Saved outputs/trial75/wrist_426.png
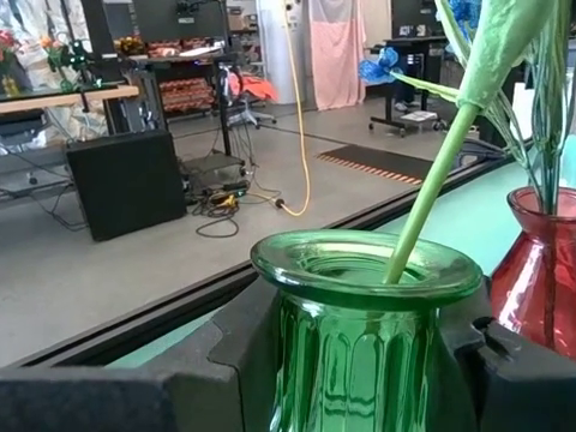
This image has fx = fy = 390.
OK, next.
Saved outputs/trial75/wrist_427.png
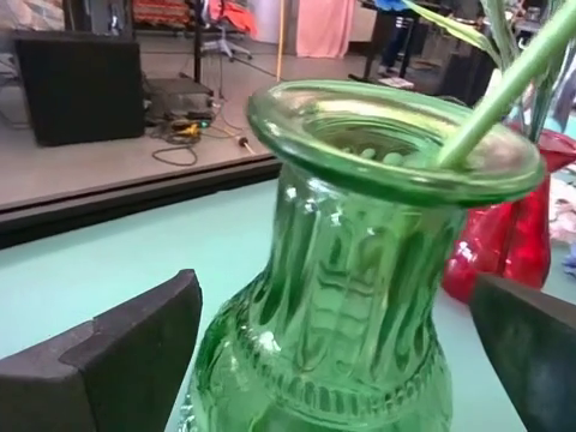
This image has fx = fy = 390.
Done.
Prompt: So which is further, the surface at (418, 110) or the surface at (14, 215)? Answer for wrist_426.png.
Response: The surface at (418, 110) is deeper.

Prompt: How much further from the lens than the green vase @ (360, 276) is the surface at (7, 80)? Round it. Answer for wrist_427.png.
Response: Something like 8 ft.

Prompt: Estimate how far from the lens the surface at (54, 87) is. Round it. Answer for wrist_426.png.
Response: It's roughly 8 ft from the lens.

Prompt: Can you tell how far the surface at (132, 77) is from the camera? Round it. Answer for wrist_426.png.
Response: Roughly 9 ft from the viewpoint.

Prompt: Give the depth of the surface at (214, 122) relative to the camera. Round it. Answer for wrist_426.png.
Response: Close to 16 ft.

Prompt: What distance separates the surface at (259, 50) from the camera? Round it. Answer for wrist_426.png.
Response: About 18 ft.

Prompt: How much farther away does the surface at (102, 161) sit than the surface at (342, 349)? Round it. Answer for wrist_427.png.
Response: Just about 7 ft.

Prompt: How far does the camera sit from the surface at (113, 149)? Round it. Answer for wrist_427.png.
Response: It's about 8 ft away.

